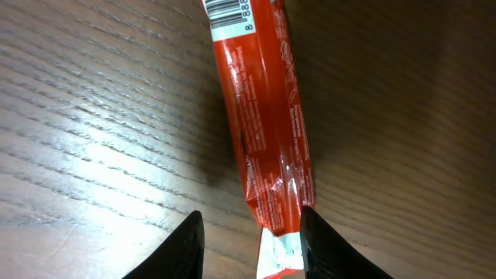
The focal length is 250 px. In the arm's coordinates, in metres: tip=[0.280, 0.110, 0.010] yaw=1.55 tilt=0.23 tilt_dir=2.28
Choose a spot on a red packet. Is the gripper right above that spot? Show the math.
Red packet: at (249, 24)
Spot straight below the gripper: (236, 199)
Error right in the picture: about 0.002 m
Error up in the picture: about 0.074 m
Picture right, in the arm's axes = (cos(yaw), sin(yaw)) = (cos(1.55), sin(1.55)) = (0.021, 1.000)
Picture up, in the arm's axes = (-sin(yaw), cos(yaw)) = (-1.000, 0.021)
Move = error right * picture right + error up * picture up = 0.002 * (0.021, 1.000) + 0.074 * (-1.000, 0.021) = (-0.074, 0.004) m
Goal = tip + move = (0.280, 0.110) + (-0.074, 0.004) = (0.206, 0.114) m
Length of the move = sqrt((-0.074)^2 + 0.004^2) = 0.074 m
Lined up (within 0.02 m)? 0.074 >= 0.02, so no
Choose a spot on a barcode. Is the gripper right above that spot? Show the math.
Barcode: at (229, 12)
Spot straight below the gripper: (236, 199)
Error right in the picture: about -0.004 m
Error up in the picture: about 0.077 m
Picture right, in the arm's axes = (cos(yaw), sin(yaw)) = (cos(1.55), sin(1.55)) = (0.021, 1.000)
Picture up, in the arm's axes = (-sin(yaw), cos(yaw)) = (-1.000, 0.021)
Move = error right * picture right + error up * picture up = -0.004 * (0.021, 1.000) + 0.077 * (-1.000, 0.021) = (-0.077, -0.002) m
Goal = tip + move = (0.280, 0.110) + (-0.077, -0.002) = (0.203, 0.108) m
Length of the move = sqrt((-0.077)^2 + (-0.002)^2) = 0.077 m
Lined up (within 0.02 m)? 0.077 >= 0.02, so no
